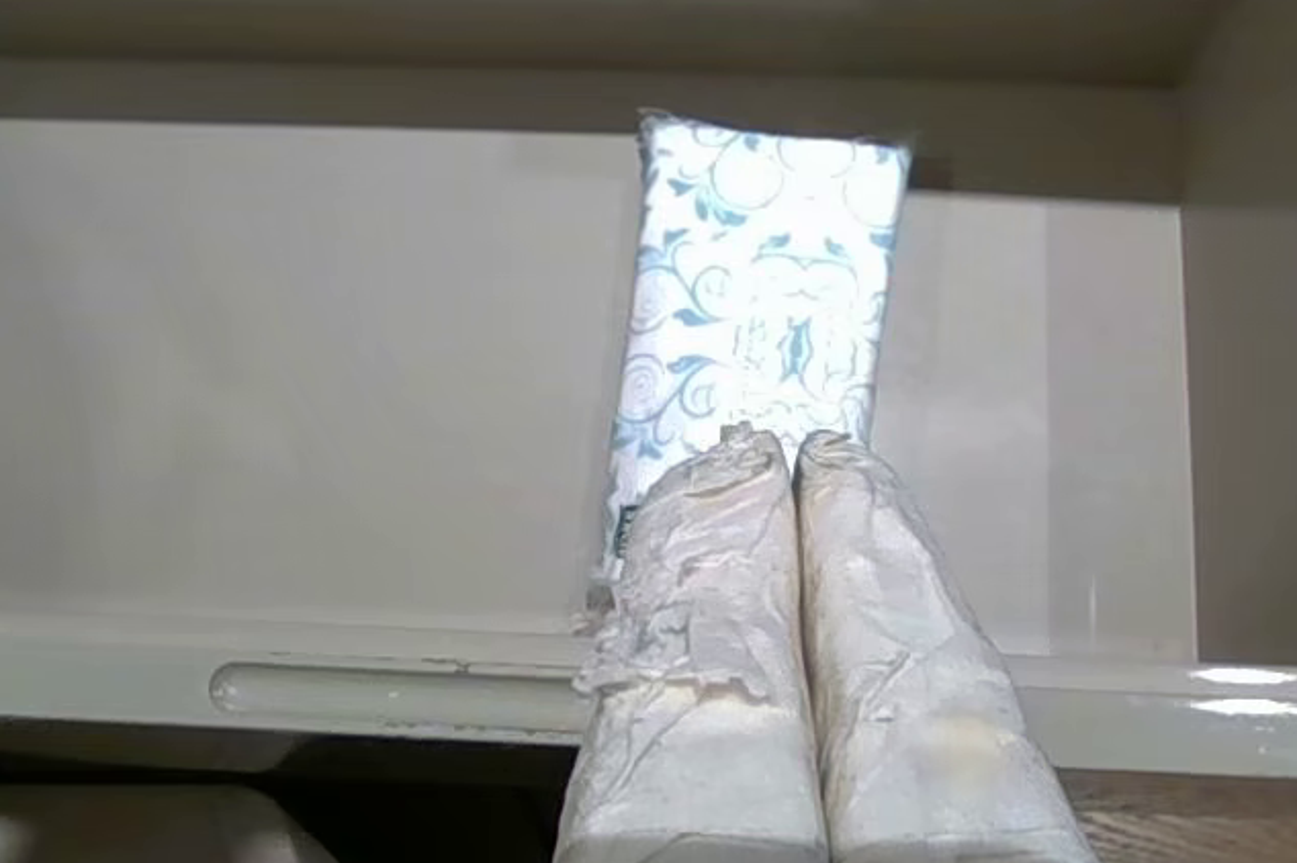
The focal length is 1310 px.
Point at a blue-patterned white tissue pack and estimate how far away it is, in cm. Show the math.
Location: (768, 260)
Edge pixels: (629, 328), (876, 350)
Size in the image = √((876 - 629)² + (350 - 328)²) = 248 px
Physical size ≈ 9.6 cm
Distance = focal length · physical size / size in the image = 1310 · 9.6 / 248 = 50.7 cm
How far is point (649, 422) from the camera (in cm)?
49.9
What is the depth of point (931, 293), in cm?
54.6
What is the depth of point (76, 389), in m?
0.55
